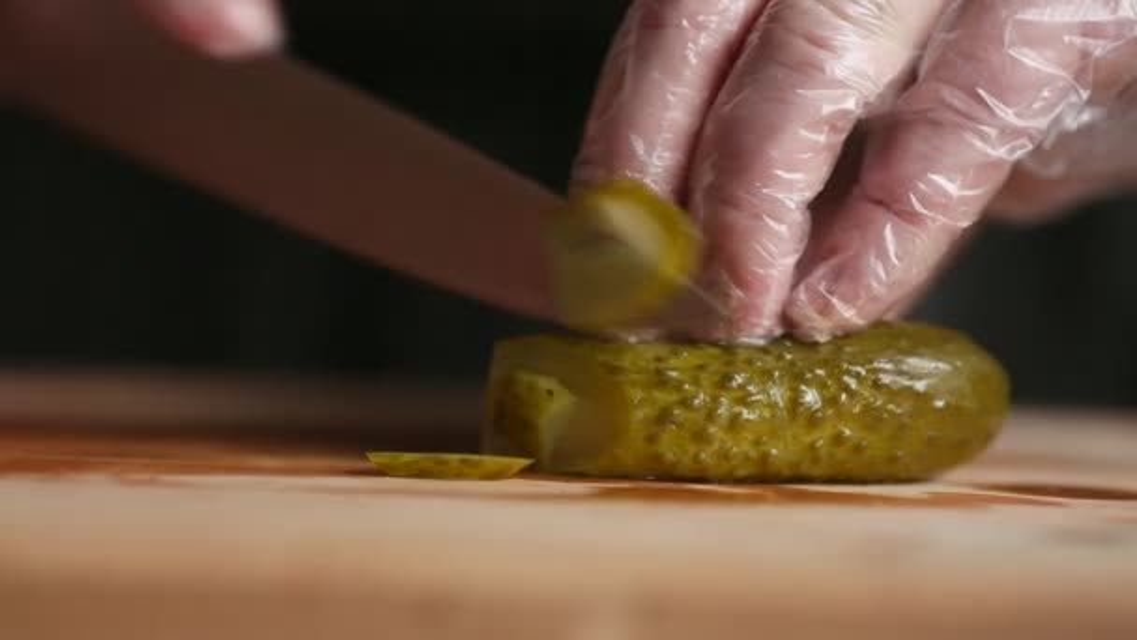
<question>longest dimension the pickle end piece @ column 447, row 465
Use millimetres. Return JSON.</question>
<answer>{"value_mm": 24}</answer>
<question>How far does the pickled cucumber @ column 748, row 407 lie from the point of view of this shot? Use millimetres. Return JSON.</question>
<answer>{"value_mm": 329}</answer>
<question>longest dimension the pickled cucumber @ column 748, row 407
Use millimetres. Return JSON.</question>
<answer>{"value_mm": 78}</answer>
